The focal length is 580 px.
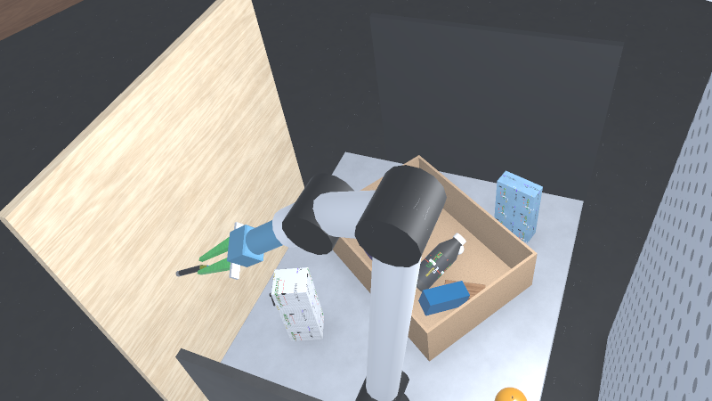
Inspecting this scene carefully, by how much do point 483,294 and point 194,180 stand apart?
708 mm

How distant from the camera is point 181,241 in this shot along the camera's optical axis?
4.512ft

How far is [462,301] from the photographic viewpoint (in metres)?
1.25

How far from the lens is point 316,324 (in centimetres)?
124.5

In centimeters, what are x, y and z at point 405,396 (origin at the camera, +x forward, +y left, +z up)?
(115.0, -9.8, -38.6)

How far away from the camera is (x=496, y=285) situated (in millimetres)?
1199

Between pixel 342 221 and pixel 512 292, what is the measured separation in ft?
2.29

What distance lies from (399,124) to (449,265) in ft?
2.44

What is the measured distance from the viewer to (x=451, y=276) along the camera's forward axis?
4.446 feet

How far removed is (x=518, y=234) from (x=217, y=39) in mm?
843

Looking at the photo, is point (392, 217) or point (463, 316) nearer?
point (392, 217)

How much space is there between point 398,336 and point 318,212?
8.64 inches

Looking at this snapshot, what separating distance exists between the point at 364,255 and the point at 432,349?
0.32 m

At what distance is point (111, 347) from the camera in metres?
2.08

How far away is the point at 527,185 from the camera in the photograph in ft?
4.25

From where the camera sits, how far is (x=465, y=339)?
4.099 feet

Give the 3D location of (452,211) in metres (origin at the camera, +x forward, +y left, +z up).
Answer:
(1.457, -0.243, -0.028)

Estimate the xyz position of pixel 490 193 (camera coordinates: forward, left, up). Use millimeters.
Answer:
(1511, -352, 17)

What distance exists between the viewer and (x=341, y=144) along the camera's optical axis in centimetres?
262.4

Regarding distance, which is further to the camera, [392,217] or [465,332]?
[465,332]
